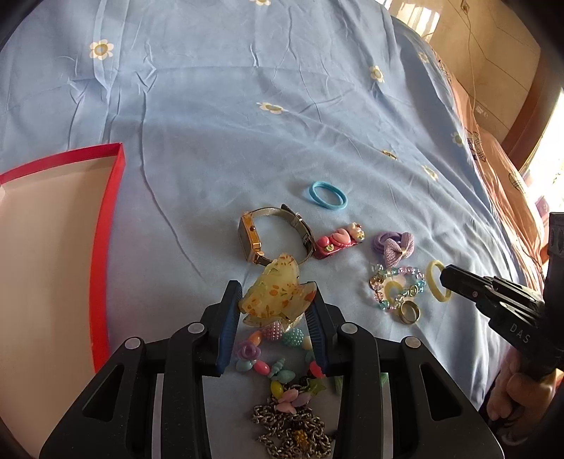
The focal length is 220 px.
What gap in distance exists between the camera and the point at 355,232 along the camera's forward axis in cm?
19.2

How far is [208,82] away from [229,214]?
26.7 centimetres

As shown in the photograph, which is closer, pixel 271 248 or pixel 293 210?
pixel 271 248

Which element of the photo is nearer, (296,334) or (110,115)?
(296,334)

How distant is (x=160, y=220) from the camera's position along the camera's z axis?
0.551 feet

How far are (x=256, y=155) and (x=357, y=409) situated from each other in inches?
9.12

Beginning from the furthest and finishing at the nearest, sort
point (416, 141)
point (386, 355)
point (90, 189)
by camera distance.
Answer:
point (416, 141)
point (90, 189)
point (386, 355)

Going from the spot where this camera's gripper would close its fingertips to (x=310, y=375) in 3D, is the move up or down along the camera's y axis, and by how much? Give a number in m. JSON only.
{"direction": "down", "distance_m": 0.054}

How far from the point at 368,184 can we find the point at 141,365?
0.267m

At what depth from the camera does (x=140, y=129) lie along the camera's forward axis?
8.40 inches

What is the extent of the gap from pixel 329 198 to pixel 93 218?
0.224 metres

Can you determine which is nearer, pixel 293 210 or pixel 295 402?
pixel 295 402

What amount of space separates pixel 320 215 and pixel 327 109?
0.259 metres

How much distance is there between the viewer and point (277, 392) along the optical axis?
0.342ft

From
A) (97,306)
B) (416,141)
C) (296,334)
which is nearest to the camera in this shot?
(97,306)

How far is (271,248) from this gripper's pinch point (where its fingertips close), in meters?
0.049

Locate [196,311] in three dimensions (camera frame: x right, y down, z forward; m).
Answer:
(-0.049, 0.052, 0.129)

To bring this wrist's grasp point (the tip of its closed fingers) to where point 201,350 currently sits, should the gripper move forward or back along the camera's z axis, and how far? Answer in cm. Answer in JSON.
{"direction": "back", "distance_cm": 6.0}

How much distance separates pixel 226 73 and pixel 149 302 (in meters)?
0.368

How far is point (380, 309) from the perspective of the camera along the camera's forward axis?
0.156 metres

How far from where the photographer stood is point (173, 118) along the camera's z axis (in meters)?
0.232

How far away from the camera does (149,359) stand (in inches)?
2.44

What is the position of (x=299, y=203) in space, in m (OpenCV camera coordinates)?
(0.026, -0.028, 0.206)

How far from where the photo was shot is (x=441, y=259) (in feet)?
0.671

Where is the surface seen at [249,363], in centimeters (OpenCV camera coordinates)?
(-1.3, 7.7, 11.2)

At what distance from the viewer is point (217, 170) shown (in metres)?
0.213

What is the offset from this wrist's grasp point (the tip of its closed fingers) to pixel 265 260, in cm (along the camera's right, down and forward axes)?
(-0.5, -1.5, 2.6)
